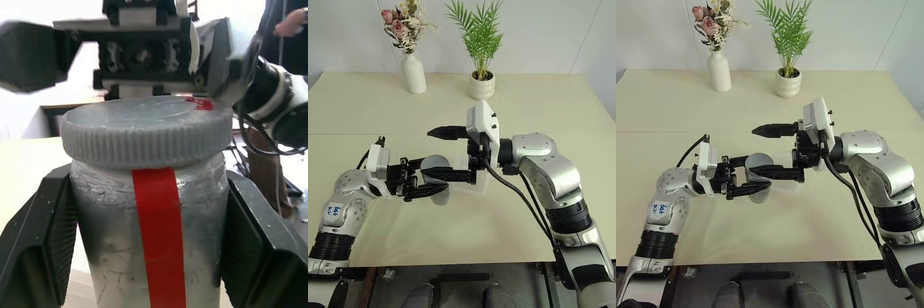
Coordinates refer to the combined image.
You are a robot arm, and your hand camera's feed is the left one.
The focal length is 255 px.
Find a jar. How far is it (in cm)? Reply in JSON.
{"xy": [148, 219], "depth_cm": 6.2}
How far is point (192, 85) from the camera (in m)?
0.132
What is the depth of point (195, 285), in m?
0.070
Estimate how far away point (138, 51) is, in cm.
12.7
